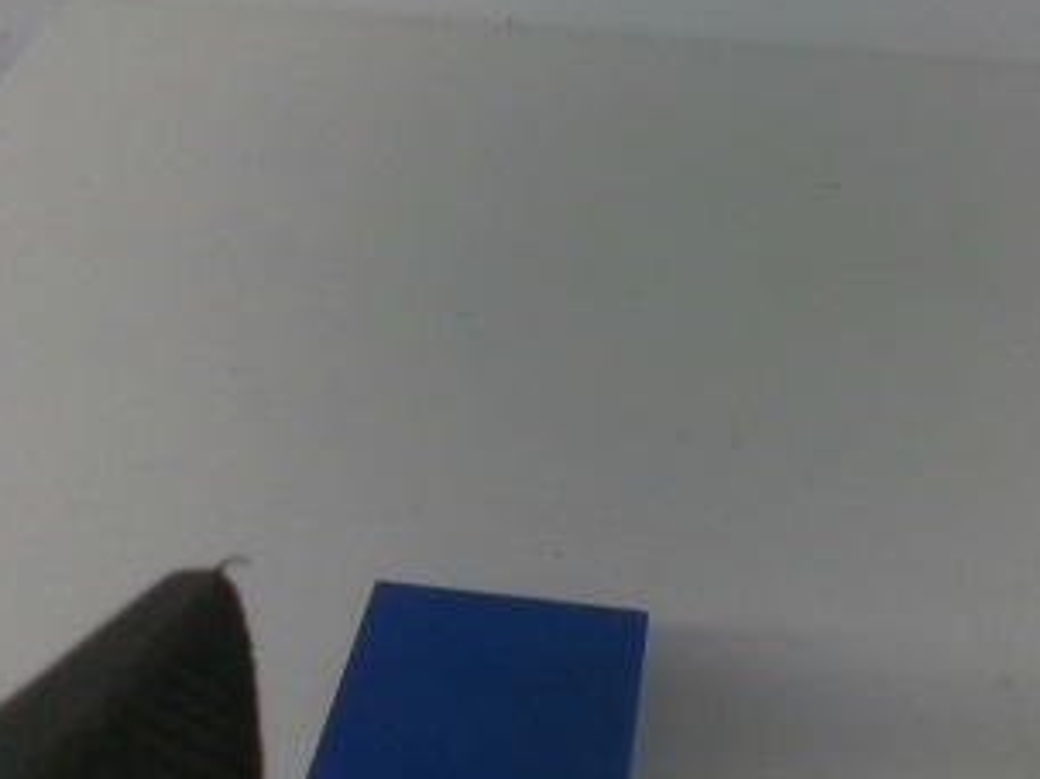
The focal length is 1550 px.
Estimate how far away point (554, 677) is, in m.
0.268
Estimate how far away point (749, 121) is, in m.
0.568
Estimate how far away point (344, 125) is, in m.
0.542
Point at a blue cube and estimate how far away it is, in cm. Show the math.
Location: (478, 736)
Opposite edges: (325, 732), (628, 765)
Size in the image = sqrt((628 - 325)^2 + (765 - 732)^2) = 305 px
Physical size: about 5.0 cm
Distance = focal length * physical size / size in the image = 1550 * 5.0 / 305 = 25.4 cm
